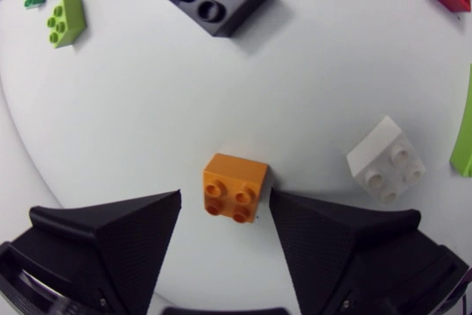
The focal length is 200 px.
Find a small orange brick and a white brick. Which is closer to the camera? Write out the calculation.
Small orange brick: pixel (235, 186), depth ≈ 9.9 cm
White brick: pixel (387, 161), depth ≈ 6.4 cm
Depths: 6.4 < 9.9
Answer: white brick
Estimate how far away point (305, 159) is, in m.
0.100
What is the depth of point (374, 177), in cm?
7.0
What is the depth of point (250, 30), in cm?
8.0
